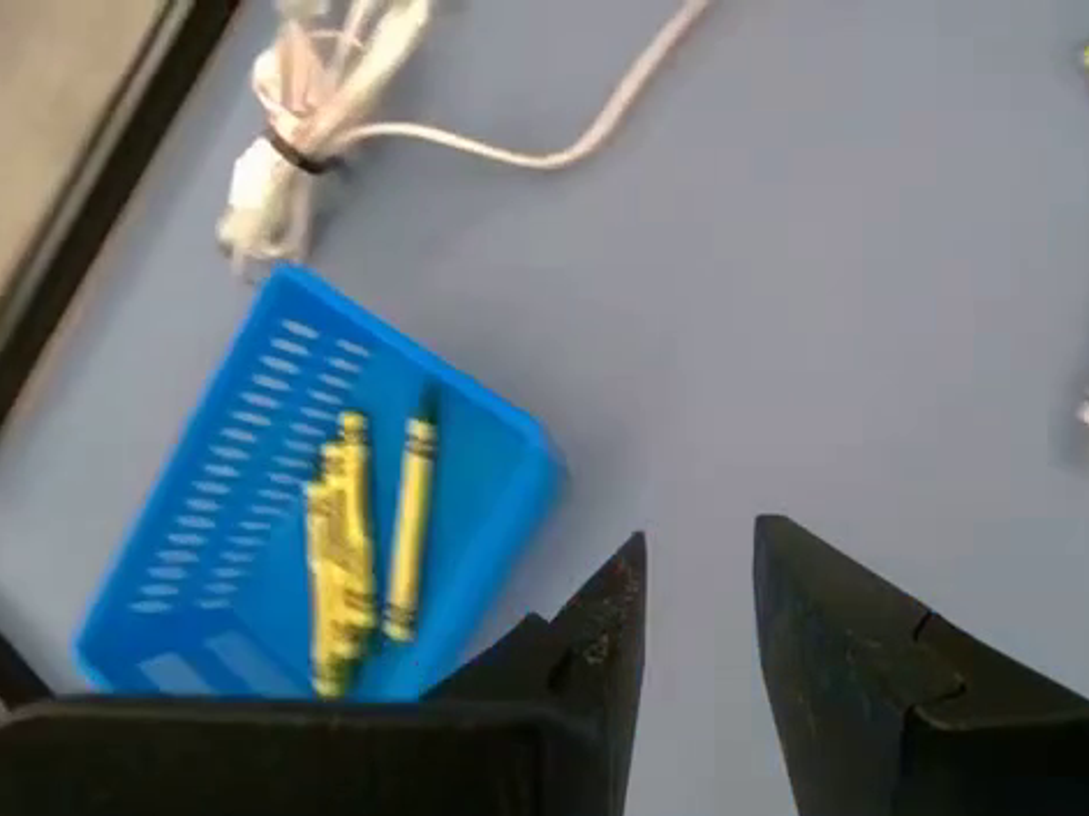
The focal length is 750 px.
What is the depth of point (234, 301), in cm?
30.7
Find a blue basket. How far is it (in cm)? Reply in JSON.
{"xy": [199, 613], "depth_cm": 27.5}
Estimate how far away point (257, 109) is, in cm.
31.2
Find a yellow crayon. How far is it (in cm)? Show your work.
Position in the image: (410, 523)
Endpoints: (397, 639), (426, 393)
Span in the image = √((426 - 397)² + (639 - 393)²) = 248 px
True span ≈ 8.8 cm
Distance = focal length × true span / span in the image = 750 × 8.8 / 248 = 26.6 cm
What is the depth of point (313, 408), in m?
0.271
